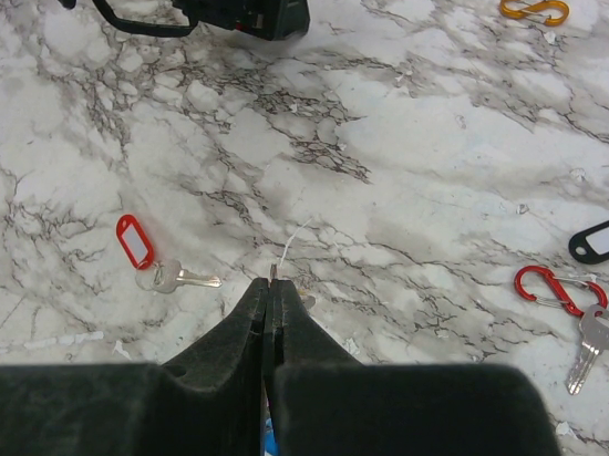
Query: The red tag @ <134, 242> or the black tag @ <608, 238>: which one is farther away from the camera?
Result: red tag
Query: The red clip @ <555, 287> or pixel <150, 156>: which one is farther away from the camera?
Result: pixel <150, 156>
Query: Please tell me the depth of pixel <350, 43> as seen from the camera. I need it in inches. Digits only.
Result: 14.6
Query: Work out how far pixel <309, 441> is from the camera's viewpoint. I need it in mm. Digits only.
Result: 30
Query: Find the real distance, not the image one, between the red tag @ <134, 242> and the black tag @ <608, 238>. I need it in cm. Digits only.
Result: 31.9
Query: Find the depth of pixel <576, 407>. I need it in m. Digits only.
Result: 0.242
